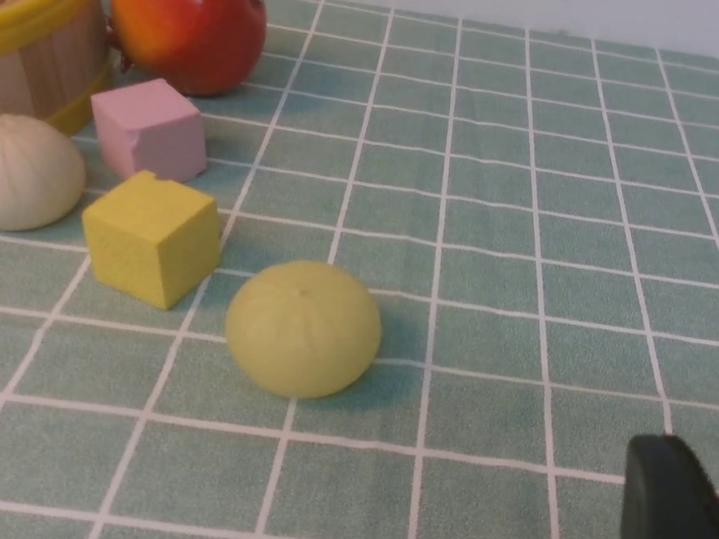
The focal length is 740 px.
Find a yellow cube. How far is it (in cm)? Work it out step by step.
Location: (150, 223)
Edges: (85, 209), (217, 266)
Span in the image = sqrt((217 - 85)^2 + (266 - 209)^2) = 144 px
Physical span ≈ 5.5 cm
Distance from the camera = focal length * physical span / span in the image = 740 * 5.5 / 144 = 28.3 cm
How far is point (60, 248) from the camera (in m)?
0.315
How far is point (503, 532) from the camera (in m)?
0.248
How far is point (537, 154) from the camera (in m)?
0.425
